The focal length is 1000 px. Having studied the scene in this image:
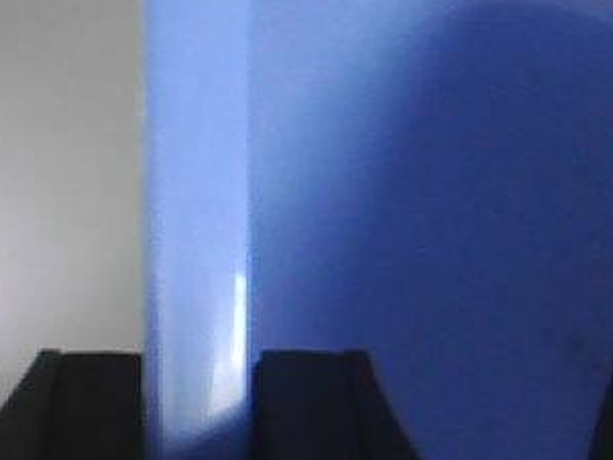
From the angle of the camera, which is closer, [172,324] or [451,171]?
[172,324]

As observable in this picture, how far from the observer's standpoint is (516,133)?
19.3 cm

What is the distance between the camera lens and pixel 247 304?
3.94 inches

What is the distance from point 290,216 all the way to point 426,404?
0.042 meters

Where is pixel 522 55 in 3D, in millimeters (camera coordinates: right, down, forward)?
(40, -33, 193)

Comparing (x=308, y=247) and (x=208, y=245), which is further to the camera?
(x=308, y=247)

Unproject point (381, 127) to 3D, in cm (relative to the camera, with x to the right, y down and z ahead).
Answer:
(1.3, -1.8, 17.4)

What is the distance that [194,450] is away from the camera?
0.303 feet

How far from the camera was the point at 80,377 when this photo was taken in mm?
100

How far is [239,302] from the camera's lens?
9.6 cm

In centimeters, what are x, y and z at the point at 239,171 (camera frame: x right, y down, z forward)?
(-0.7, -0.6, 9.9)

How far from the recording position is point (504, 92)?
19.1 centimetres

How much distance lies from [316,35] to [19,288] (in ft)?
3.201

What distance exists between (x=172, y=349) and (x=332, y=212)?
7.8cm

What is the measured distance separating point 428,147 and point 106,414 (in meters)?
0.100

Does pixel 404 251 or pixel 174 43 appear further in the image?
pixel 404 251

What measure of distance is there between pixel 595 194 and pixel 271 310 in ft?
0.248

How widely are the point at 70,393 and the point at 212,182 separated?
0.98 inches

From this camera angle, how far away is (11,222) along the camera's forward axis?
1074mm

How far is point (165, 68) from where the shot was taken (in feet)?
0.324

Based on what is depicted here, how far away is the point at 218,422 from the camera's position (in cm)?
9.4
